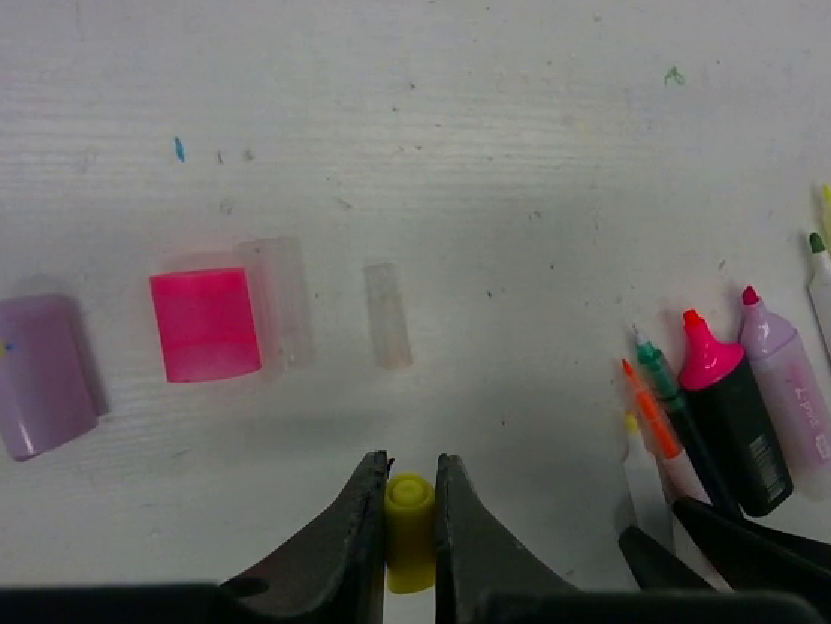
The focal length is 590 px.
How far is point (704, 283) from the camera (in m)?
0.217
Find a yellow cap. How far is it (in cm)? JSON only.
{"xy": [408, 527], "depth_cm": 12.7}
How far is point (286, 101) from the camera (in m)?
0.167
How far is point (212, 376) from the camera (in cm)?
17.0
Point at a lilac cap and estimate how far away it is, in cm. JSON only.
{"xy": [32, 374], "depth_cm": 15.1}
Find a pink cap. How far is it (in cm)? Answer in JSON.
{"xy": [205, 323], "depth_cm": 16.5}
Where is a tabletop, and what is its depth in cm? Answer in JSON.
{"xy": [493, 135], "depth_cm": 18.4}
